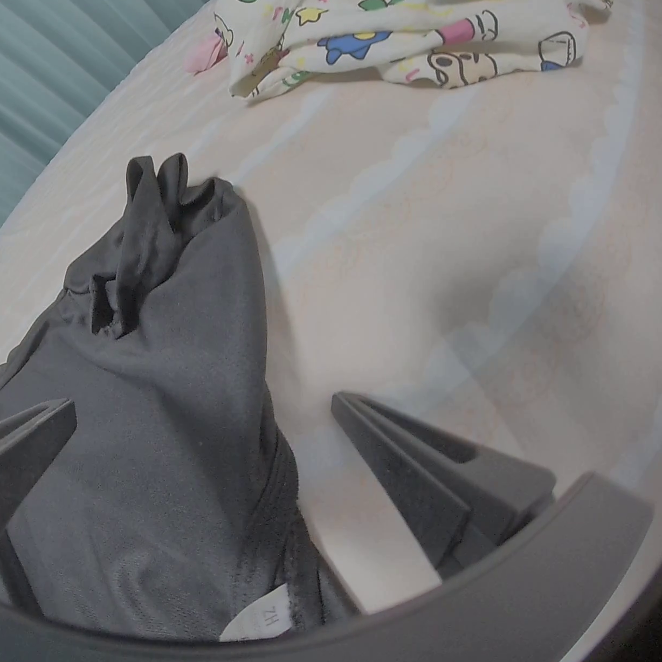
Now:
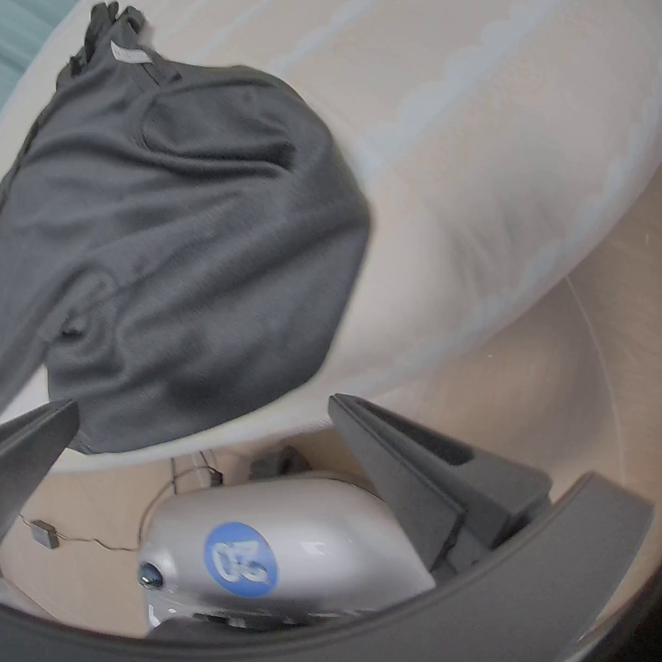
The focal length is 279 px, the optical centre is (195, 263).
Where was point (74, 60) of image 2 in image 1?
[99, 275]
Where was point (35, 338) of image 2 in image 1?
out of view
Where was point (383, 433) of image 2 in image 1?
on the gripper
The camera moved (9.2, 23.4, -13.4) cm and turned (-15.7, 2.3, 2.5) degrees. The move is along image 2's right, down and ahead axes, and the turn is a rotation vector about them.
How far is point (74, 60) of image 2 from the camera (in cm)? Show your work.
Same point in image 1: (99, 275)
Lens distortion: too large to triangulate
Depth ≈ 30.4 cm
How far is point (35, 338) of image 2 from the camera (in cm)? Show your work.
Same point in image 1: out of view, so can't triangulate
Depth ≈ 19.7 cm
